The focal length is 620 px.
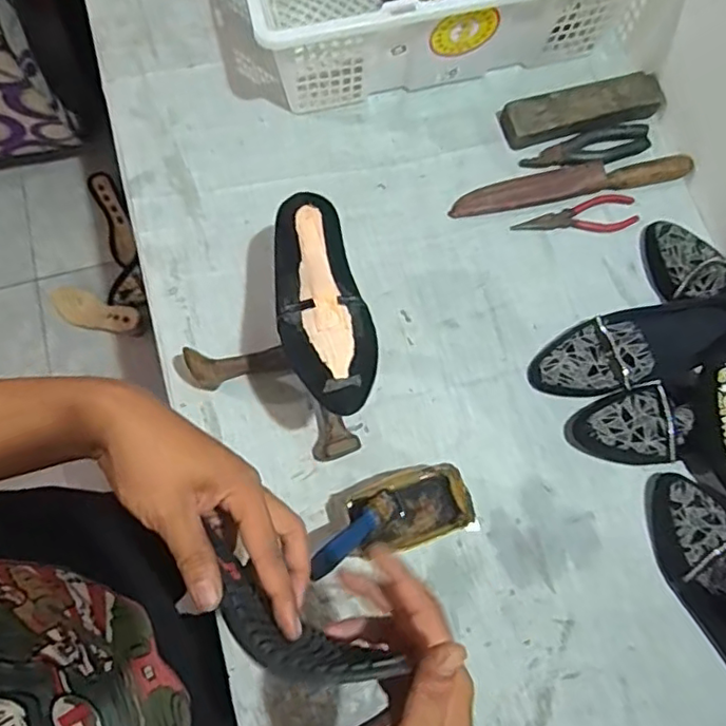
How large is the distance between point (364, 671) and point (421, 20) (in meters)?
0.631

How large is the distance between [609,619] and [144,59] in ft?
2.874

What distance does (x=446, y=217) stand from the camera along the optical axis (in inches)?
30.04

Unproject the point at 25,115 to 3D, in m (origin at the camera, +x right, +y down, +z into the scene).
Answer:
(-0.714, -0.524, 1.306)

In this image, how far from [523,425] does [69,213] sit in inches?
52.87

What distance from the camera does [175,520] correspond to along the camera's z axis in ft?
1.174

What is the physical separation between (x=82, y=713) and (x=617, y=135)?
2.654 ft

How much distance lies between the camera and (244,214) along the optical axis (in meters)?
0.760

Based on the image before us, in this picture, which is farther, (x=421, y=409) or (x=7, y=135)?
(x=7, y=135)

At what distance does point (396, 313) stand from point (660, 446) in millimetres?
322

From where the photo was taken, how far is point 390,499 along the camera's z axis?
0.654 meters

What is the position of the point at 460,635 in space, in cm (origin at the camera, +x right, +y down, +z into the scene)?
(10.2, 28.4, 64.2)

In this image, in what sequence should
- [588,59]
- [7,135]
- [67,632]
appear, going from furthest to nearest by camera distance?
1. [7,135]
2. [588,59]
3. [67,632]

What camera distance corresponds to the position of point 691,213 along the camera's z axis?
0.761m

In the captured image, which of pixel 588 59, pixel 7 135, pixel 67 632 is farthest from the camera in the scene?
pixel 7 135

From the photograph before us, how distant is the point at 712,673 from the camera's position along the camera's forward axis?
0.635 meters

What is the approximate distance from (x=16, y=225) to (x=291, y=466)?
128.3cm

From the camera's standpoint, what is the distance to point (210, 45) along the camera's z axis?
825 millimetres

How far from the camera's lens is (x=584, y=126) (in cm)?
78.4

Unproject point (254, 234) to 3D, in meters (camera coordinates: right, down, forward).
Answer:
(-0.132, -0.156, 0.751)

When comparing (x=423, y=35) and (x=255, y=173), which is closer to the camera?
(x=423, y=35)

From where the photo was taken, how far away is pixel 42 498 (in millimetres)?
575

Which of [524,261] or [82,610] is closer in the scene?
[82,610]
